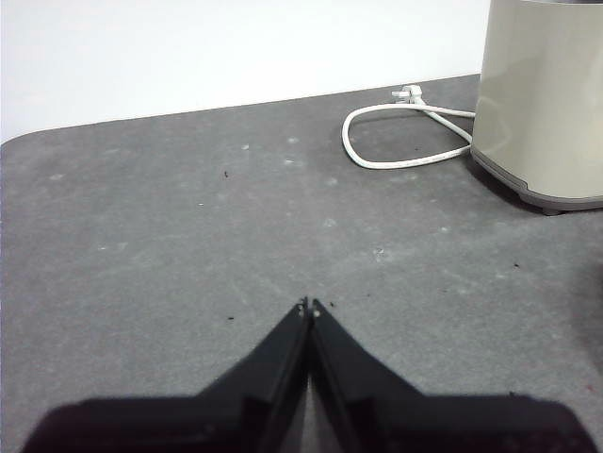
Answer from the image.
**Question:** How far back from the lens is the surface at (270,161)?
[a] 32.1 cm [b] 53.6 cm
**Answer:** b

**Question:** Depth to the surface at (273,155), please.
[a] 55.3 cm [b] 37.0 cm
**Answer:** a

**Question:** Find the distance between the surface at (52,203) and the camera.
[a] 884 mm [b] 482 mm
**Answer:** b

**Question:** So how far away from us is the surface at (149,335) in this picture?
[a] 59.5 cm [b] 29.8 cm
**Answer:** b

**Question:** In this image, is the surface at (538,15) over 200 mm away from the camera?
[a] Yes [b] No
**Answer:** a

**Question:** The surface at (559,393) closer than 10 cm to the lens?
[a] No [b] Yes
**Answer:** a

